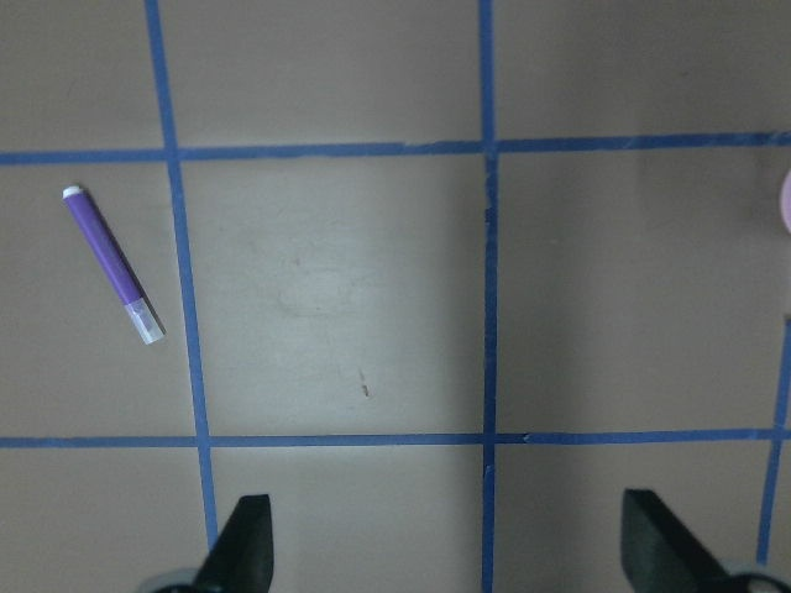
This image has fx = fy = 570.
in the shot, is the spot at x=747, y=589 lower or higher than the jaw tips lower
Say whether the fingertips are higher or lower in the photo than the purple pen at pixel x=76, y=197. lower
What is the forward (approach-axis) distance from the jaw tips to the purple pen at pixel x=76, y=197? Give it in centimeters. 28.8
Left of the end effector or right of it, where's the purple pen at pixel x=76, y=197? left
